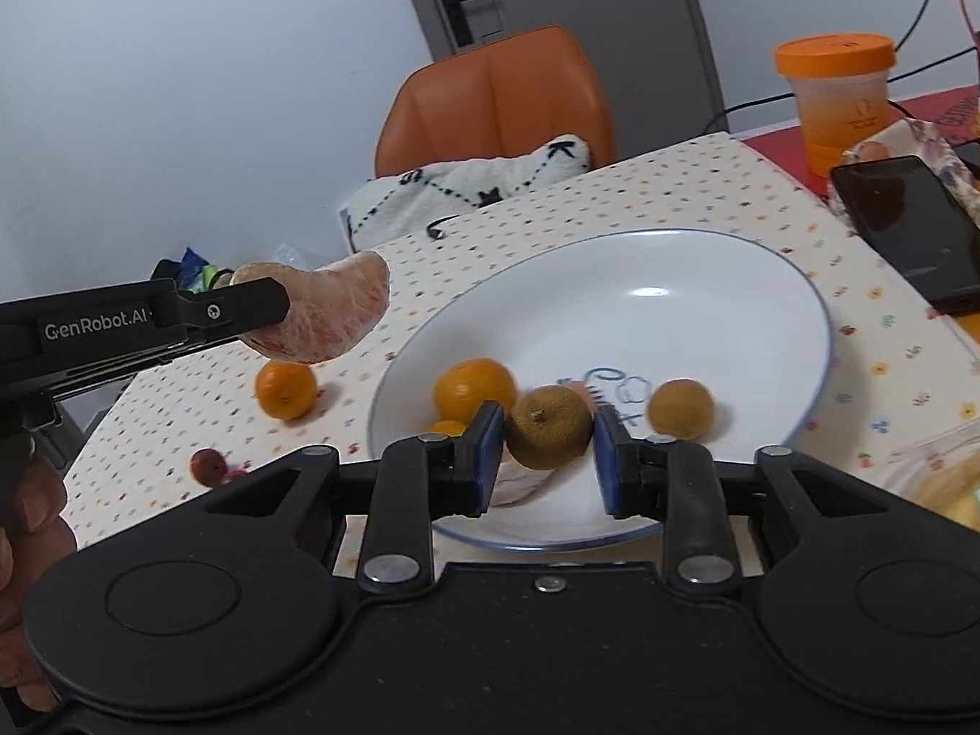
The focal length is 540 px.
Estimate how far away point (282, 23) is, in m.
1.468
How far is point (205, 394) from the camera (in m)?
0.398
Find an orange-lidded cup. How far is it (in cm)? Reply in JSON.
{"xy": [840, 72], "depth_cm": 33.2}
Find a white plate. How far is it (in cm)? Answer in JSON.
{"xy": [624, 312], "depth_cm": 29.4}
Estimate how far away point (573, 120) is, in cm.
86.4
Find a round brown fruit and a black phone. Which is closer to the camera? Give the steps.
Round brown fruit: pixel (548, 425), depth ≈ 12.9 cm
Black phone: pixel (903, 212), depth ≈ 27.9 cm
Compare the depths: 12.9 < 27.9
Closer: round brown fruit
